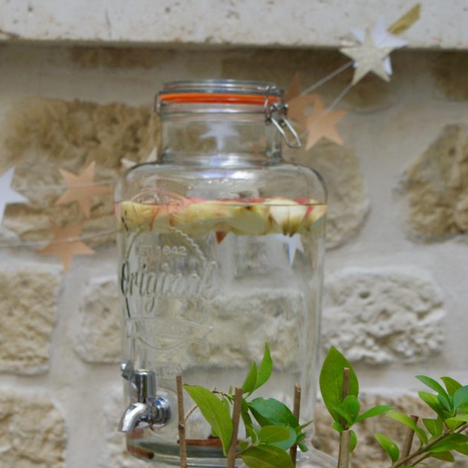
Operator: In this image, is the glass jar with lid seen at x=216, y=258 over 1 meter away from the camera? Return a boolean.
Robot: True
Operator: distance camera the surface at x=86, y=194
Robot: 2.18 meters.
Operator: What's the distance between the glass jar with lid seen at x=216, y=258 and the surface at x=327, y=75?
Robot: 0.50 meters.
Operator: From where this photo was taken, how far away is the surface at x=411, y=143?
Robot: 2.18 meters.
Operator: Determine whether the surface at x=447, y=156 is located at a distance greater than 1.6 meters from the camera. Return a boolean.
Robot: True
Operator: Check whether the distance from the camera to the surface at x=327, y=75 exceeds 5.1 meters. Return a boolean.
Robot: False
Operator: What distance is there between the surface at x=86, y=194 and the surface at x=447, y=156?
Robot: 0.47 meters.
